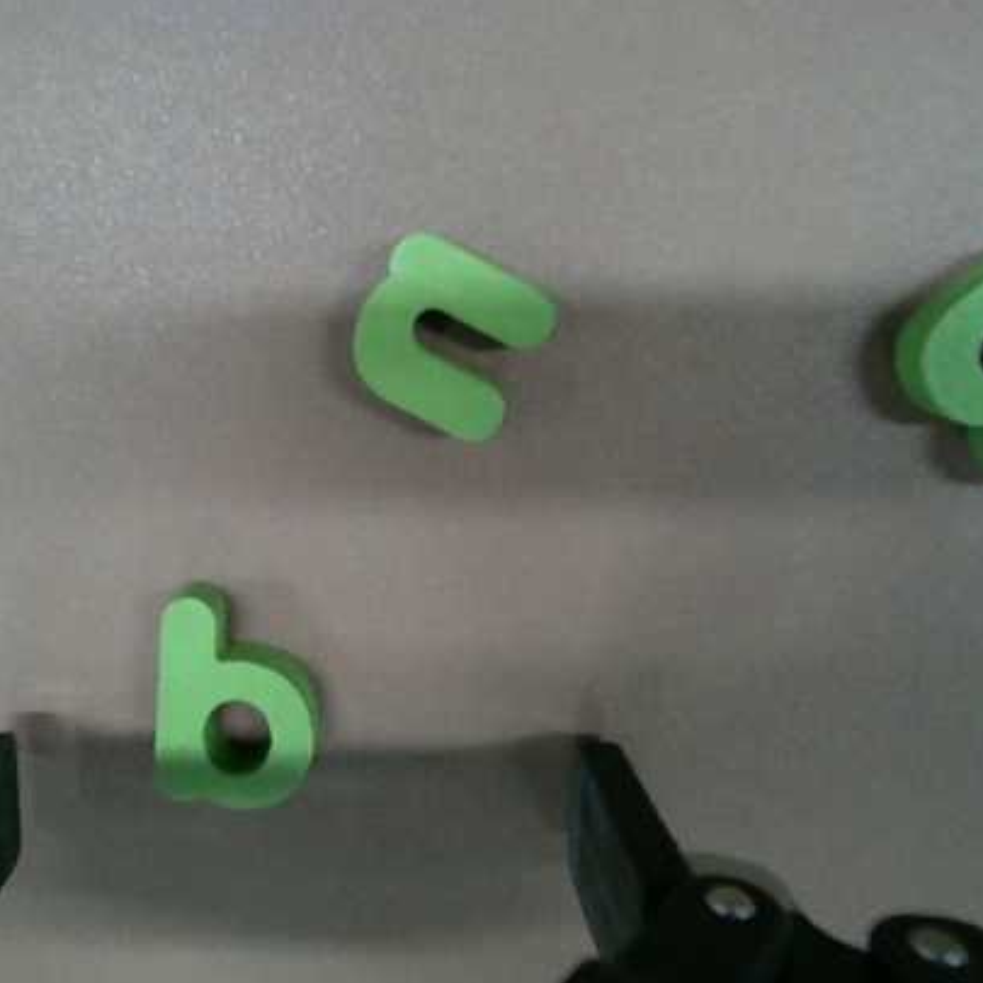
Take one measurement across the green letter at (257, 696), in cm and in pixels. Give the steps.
Physical size ≈ 2.3 cm
Opposite edges: (158, 691), (313, 700)
Size in the image = sqrt((313 - 158)^2 + (700 - 691)^2) = 155 px
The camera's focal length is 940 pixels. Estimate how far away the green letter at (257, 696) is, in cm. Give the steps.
Distance from the camera = focal length * physical size / size in the image = 940 * 2.3 / 155 = 13.9 cm
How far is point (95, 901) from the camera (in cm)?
15.4
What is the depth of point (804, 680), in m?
0.140
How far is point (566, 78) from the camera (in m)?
0.131
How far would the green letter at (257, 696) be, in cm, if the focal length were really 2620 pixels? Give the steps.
Distance from the camera = focal length * physical size / size in the image = 2620 * 2.3 / 155 = 38.9 cm
